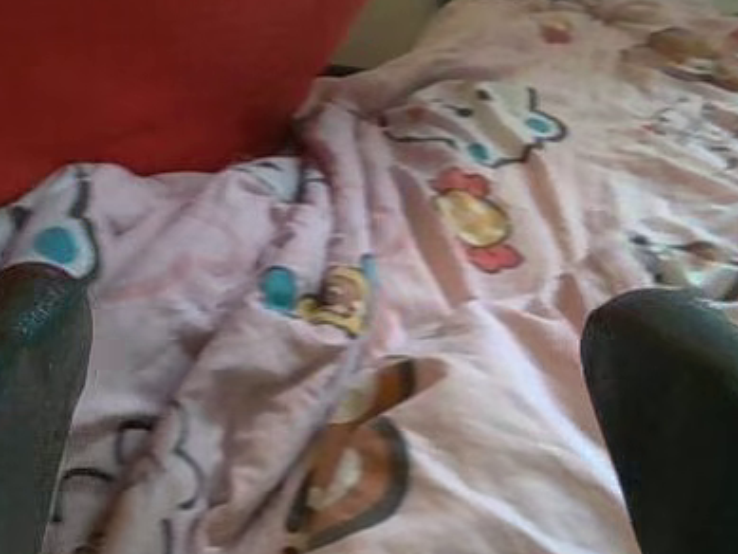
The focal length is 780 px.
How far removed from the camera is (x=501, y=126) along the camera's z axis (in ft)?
2.660

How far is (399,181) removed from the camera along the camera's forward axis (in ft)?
2.336

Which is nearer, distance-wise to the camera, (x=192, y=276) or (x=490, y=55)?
(x=192, y=276)

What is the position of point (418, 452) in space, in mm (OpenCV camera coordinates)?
(23, 86, 378)

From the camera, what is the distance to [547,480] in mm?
387

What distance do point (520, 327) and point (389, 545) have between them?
8.01 inches

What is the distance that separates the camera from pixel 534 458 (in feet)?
1.289

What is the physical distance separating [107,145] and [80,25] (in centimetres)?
13.2

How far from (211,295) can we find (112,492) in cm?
12.8

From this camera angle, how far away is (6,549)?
71 mm

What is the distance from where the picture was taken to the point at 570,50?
1011 mm

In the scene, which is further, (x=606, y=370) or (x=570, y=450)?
(x=570, y=450)

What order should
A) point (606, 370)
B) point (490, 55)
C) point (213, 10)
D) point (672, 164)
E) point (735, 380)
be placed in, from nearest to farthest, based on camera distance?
point (735, 380)
point (606, 370)
point (213, 10)
point (672, 164)
point (490, 55)

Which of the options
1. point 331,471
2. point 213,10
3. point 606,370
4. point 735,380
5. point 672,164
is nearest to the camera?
point 735,380

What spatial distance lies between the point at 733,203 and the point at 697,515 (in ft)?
2.411

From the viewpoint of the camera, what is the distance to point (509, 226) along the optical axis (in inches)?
26.58

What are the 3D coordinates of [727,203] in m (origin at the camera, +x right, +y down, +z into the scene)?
(0.328, -0.067, 0.744)

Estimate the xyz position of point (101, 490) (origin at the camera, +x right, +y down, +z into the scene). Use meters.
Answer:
(-0.137, 0.109, 0.377)

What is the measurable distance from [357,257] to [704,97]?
593mm

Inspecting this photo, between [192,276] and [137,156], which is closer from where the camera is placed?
[192,276]

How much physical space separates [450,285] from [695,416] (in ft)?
1.661

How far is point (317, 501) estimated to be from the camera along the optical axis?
376 mm

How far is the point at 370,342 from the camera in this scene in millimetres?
479
